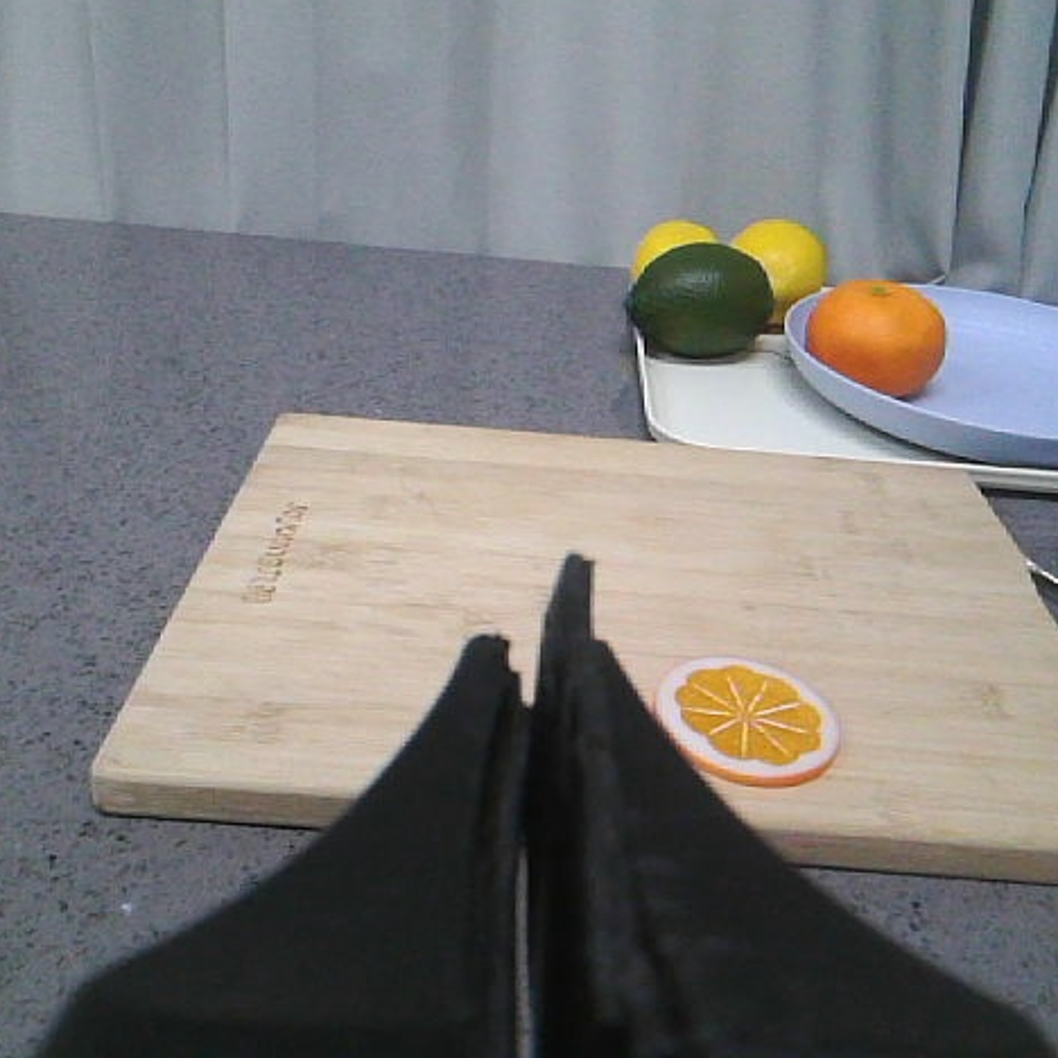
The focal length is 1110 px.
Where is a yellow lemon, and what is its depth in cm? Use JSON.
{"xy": [785, 245], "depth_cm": 70.7}
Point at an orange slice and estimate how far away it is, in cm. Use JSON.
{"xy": [751, 724], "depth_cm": 35.2}
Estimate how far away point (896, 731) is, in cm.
36.1
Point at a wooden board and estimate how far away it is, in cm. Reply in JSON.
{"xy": [374, 543], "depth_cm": 43.4}
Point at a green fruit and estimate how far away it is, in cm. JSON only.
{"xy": [699, 301], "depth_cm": 63.8}
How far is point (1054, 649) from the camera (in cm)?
40.9
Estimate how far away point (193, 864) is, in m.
0.311
